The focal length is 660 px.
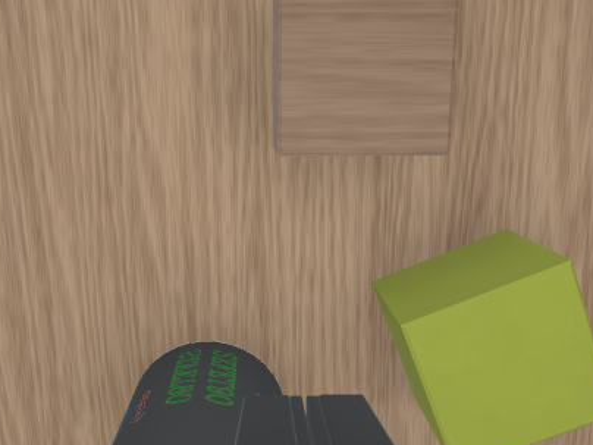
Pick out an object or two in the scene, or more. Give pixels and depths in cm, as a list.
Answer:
- block (496, 345): 22.1 cm

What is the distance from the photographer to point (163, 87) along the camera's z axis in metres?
0.258

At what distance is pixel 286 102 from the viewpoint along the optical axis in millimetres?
207

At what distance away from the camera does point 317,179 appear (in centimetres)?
26.7

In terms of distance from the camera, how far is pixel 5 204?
261 millimetres

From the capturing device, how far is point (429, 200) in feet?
0.892

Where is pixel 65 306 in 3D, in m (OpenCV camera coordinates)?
(-0.098, 0.035, 0.270)

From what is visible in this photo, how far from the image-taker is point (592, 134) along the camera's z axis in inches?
10.68

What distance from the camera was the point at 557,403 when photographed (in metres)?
0.226

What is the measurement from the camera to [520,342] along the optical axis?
221 millimetres

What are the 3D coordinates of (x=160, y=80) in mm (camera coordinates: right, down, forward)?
(-53, -55, 257)
